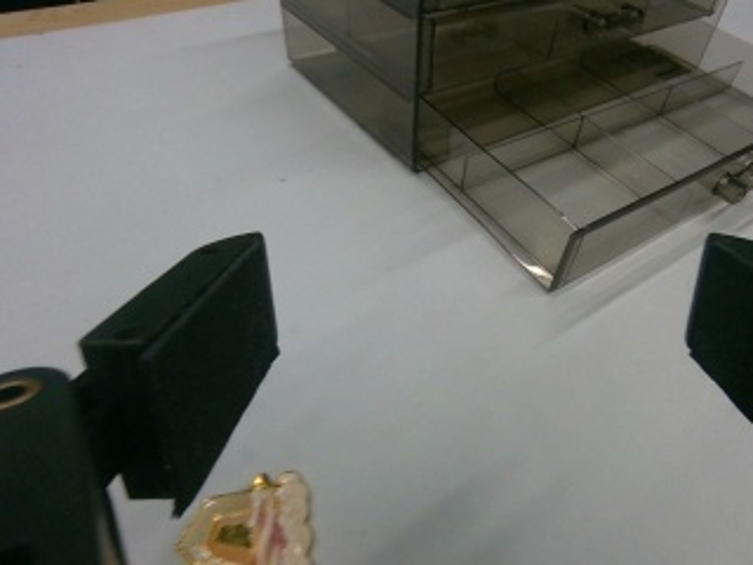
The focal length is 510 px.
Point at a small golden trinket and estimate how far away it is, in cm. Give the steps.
Location: (248, 530)
Endpoints: (194, 517), (307, 517)
Apparent size = 307 − 194 = 113 px
True size ≈ 2.9 cm
Distance from the camera = focal length × true size / apparent size = 510 × 2.9 / 113 = 13.1 cm
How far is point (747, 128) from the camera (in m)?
0.300
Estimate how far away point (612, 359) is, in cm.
17.8
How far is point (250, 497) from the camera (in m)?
0.133
